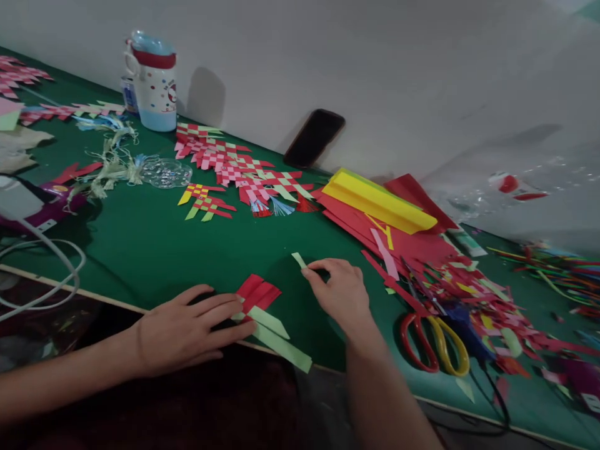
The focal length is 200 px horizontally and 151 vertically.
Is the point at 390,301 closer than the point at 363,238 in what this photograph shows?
Yes

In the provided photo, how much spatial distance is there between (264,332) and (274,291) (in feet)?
0.230

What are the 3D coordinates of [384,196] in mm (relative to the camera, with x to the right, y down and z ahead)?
(185, -88, 525)

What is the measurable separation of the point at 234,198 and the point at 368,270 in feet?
1.095

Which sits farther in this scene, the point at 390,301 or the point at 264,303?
the point at 390,301

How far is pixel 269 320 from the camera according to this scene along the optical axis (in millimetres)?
276

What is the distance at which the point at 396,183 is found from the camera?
23.43 inches

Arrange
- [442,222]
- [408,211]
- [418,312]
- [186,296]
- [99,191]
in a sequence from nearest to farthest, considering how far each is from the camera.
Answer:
[186,296] < [99,191] < [418,312] < [408,211] < [442,222]

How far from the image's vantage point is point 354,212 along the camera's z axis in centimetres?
53.9

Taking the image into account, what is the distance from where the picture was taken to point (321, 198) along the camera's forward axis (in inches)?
19.97

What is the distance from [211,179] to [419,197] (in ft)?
1.681

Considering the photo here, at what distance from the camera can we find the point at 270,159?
52.8cm

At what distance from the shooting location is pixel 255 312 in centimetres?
27.5

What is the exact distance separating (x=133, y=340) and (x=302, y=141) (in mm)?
578

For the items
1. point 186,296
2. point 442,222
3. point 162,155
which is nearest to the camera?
point 186,296

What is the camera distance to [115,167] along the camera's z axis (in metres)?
0.288

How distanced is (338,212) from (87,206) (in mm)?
497

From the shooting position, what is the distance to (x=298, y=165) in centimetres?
54.9

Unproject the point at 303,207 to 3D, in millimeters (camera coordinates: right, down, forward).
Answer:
(4, -54, 467)

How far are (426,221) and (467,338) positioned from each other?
29.8 cm

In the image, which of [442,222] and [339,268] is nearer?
[339,268]

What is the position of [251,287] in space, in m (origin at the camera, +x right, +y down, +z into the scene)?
(-0.074, 0.126, 0.290)

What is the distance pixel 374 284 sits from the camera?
0.431 meters
